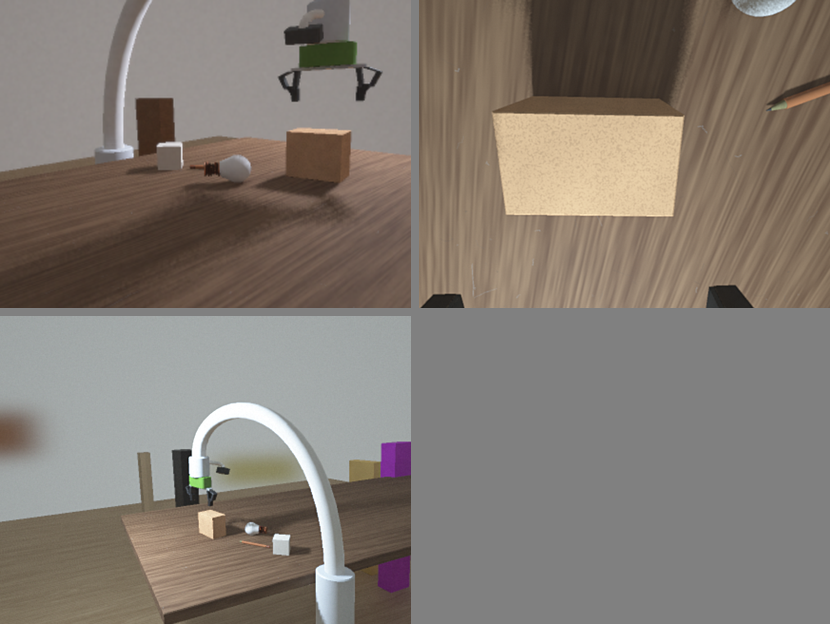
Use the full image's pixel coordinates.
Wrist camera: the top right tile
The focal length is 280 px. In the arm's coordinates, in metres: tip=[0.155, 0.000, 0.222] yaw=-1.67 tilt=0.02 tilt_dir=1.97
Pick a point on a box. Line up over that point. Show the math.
Box: pixel (589, 155)
Where the gripper would land: (598, 185)
Gap right in the picture: about -0.001 m
Gap up in the picture: about 0.050 m
Picture right, in the arm's axes = (cos(yaw), sin(yaw)) = (cos(-1.67), sin(-1.67)) = (-0.099, -0.995)
Picture up, in the arm's axes = (-sin(yaw), cos(yaw)) = (0.995, -0.099)
Move = gap right * picture right + gap up * picture up = -0.001 * (-0.099, -0.995) + 0.050 * (0.995, -0.099) = (0.050, -0.004) m
New position = tip + move = (0.155, 0.000) + (0.050, -0.004) = (0.205, -0.004) m
Distance to move = sqrt(0.050^2 + (-0.004)^2) = 0.050 m
Lined up before moving (within 0.02 m)? 0.050 >= 0.02, so no
